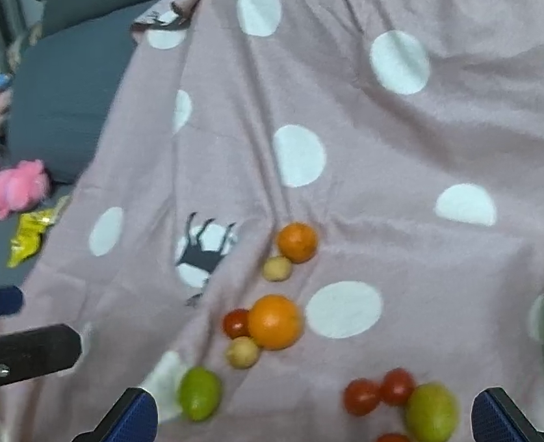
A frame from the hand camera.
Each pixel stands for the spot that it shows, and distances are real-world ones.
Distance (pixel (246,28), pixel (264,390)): 0.409 m
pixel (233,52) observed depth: 0.476 m
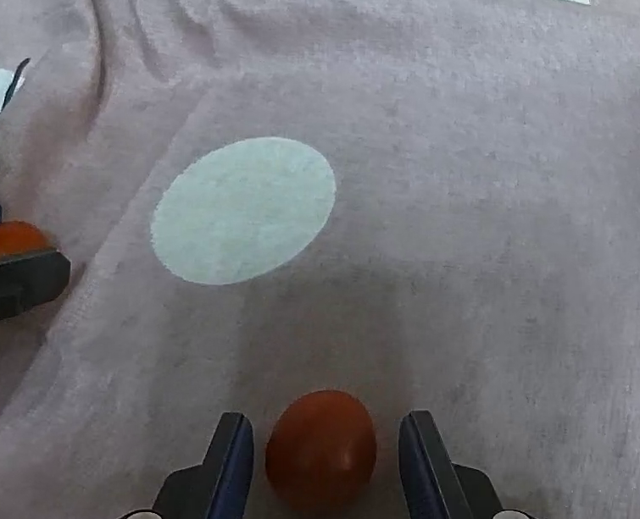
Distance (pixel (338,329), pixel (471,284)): 0.041 m
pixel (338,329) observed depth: 0.147 m
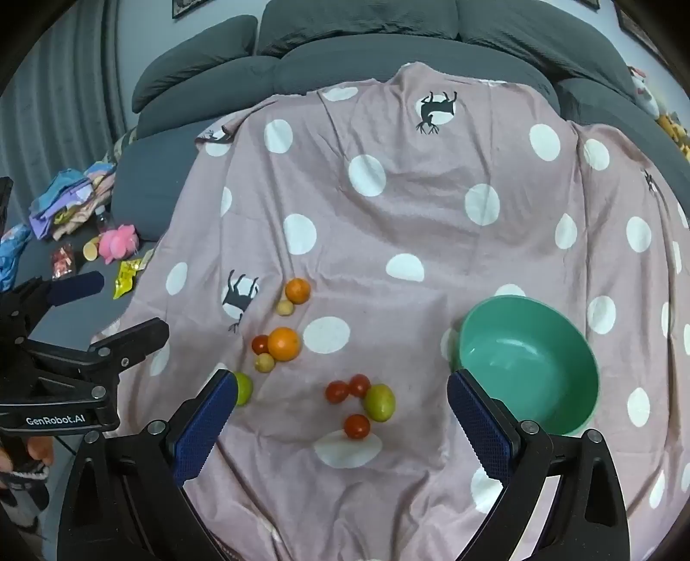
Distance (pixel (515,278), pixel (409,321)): 0.235 m
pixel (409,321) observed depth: 0.380 m
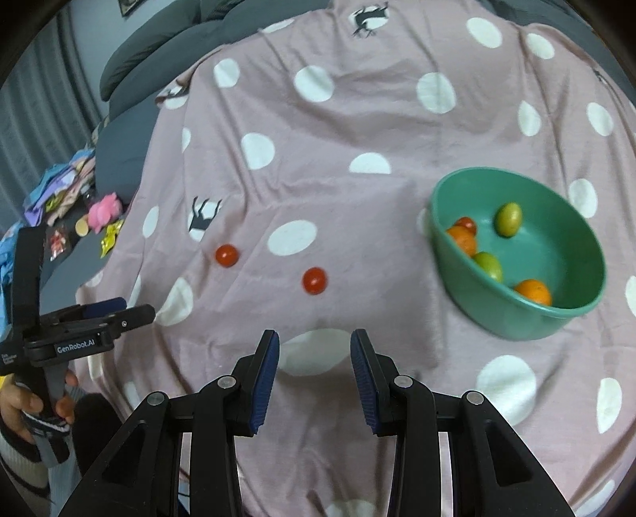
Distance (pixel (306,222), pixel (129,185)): 0.591 m
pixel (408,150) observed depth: 0.350 m
